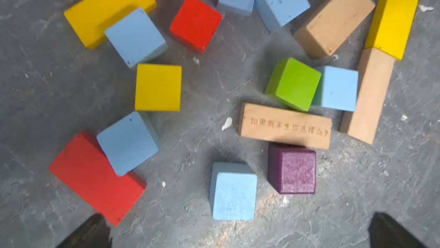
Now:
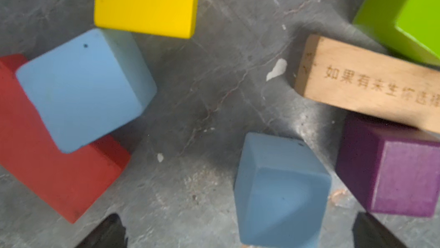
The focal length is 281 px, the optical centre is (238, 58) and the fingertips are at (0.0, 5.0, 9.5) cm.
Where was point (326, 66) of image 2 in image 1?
[250, 118]
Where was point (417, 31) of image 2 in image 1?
[287, 96]
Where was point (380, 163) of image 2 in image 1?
[282, 166]
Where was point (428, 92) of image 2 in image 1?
[306, 126]
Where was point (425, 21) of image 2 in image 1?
[290, 91]
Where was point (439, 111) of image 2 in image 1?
[314, 135]
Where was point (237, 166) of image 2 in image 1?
[209, 184]
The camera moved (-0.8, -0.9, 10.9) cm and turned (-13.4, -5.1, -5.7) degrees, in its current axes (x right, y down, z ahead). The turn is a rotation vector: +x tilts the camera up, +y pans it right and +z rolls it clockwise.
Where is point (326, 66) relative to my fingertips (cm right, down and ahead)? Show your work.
Same point in image 1: (250, 118)
Lens distortion: small
With the camera's turn undone = (250, 118) rotated by (13.4, 5.1, 5.7) degrees = (272, 54)
Disparity in x = 272 - 326 = -54 px
Pixels from centre = 272 - 238 = 34 px
Depth = (focal length * move right - pixels from centre * move ahead) / disparity = (281 * (-0.8) - 34 * 10.9) / (-54) = (-224.8 - 370.6) / (-54) = -595.4 / (-54) = 11.0 cm
Right of the camera = (x - centre x) * depth / focal length = (326 - 238) * 11.0 / 281 = 3.4 cm
Down from the camera = (y - centre y) * depth / focal length = (66 - 58) * 11.0 / 281 = 0.3 cm
Offset = (right, down, depth) - fingertips = (3.4, 0.3, 11.0) - (0.0, 5.0, 9.5) = (3.4, -4.7, 1.5) cm
Is that point where the fingertips would close? no
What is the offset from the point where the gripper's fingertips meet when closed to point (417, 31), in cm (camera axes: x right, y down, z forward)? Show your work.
Same point in image 1: (287, 96)
Lens distortion: small
With the camera's turn undone = (287, 96) rotated by (13.4, 5.1, 5.7) degrees = (312, 36)
Disparity in x = 312 - 417 = -105 px
Pixels from centre = 312 - 238 = 74 px
Depth = (focal length * move right - pixels from centre * move ahead) / disparity = (281 * (-0.8) - 74 * 10.9) / (-105) = (-224.8 - 806.6) / (-105) = -1031.4 / (-105) = 9.8 cm
Right of the camera = (x - centre x) * depth / focal length = (417 - 238) * 9.8 / 281 = 6.2 cm
Down from the camera = (y - centre y) * depth / focal length = (31 - 58) * 9.8 / 281 = -0.9 cm
Offset = (right, down, depth) - fingertips = (6.2, -0.9, 9.8) - (0.0, 5.0, 9.5) = (6.2, -5.9, 0.3) cm
Is that point where the fingertips would close? no
